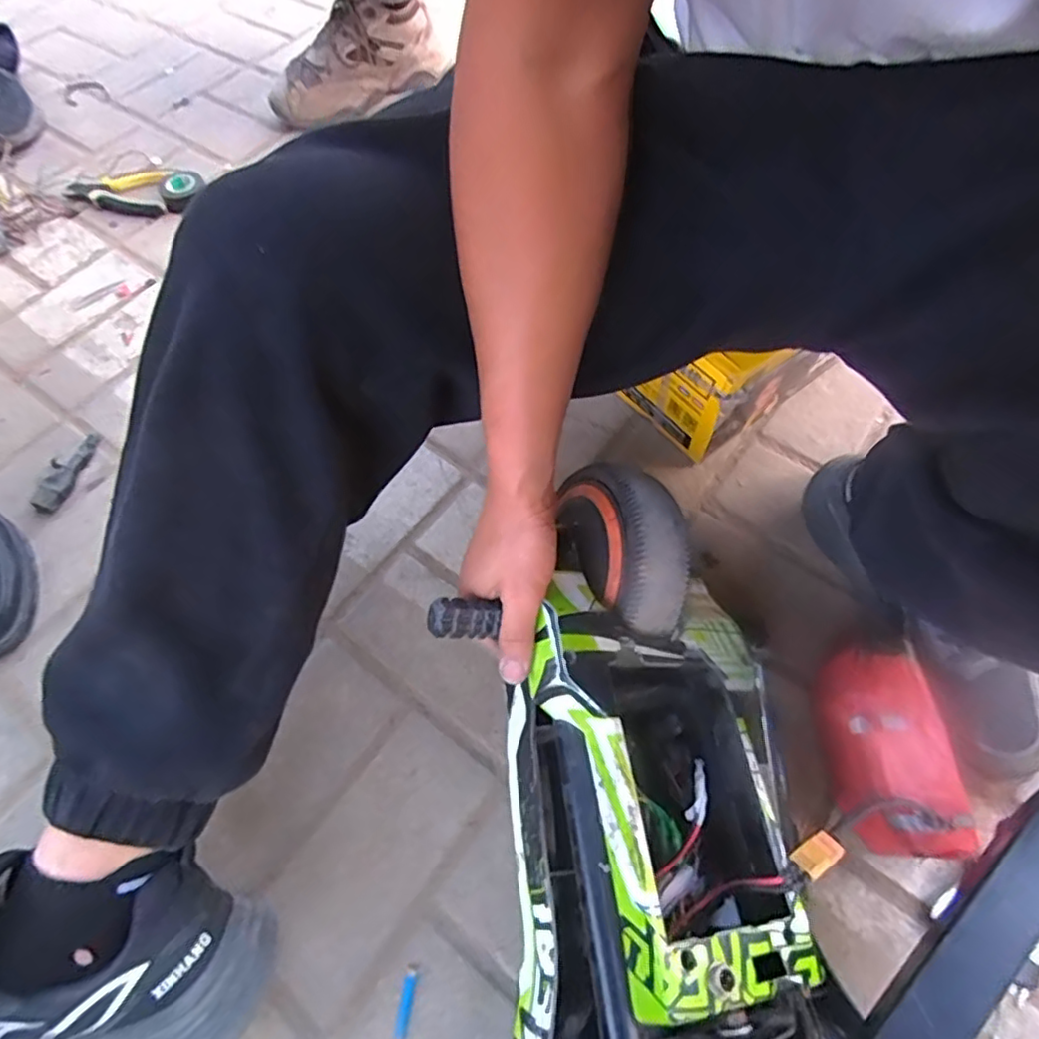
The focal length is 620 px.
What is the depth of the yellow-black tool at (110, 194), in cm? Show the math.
Edge pixels: (63, 193), (162, 203)
Physical size parallel to the image plane ≈ 13.5 cm
Apparent size = √((162 − 63)² + (203 − 193)²) = 100 px
Distance = focal length × physical size / apparent size = 620 × 13.5 / 100 = 83.7 cm
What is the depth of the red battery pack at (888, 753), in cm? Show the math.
Edge pixels: (854, 645), (922, 858)
Physical size parallel to the image plane ≈ 15.6 cm
Apparent size = √((922 − 854)² + (858 − 645)²) = 224 px
Distance = focal length × physical size / apparent size = 620 × 15.6 / 224 = 43.2 cm
